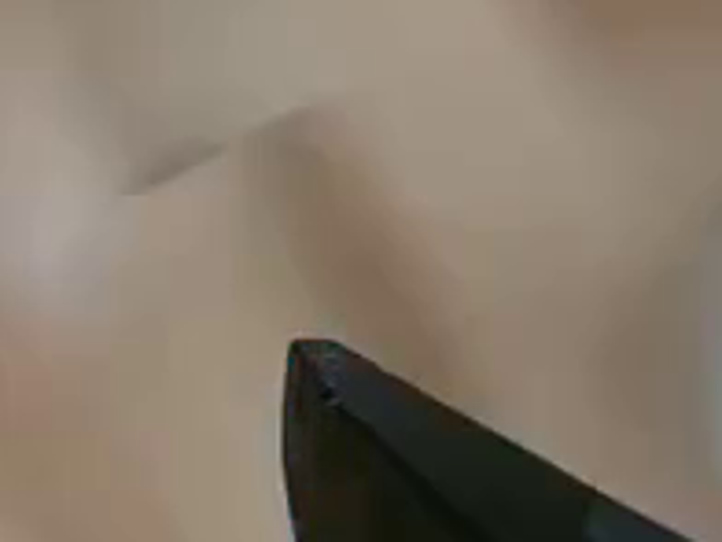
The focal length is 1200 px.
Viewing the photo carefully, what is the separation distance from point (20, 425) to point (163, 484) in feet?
0.109

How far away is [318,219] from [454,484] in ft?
0.559

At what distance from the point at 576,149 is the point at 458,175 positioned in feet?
0.075

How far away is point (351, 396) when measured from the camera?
10.0 cm

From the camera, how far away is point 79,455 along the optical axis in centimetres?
25.4

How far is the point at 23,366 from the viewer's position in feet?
0.827

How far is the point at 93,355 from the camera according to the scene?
0.253 metres

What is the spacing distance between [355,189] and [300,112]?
0.064ft

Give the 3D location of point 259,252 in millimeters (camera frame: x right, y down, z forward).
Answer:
(-22, -4, 252)

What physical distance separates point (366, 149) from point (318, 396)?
0.150 meters

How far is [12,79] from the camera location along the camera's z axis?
247 millimetres

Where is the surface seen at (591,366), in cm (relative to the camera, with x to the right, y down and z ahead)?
(4.3, 1.8, 25.7)

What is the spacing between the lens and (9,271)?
0.821 feet

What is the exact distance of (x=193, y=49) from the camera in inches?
9.77

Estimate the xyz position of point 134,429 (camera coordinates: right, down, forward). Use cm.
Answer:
(-4.8, 3.4, 25.4)

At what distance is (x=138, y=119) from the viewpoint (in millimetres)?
249

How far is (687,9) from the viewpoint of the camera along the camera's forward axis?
0.252 meters
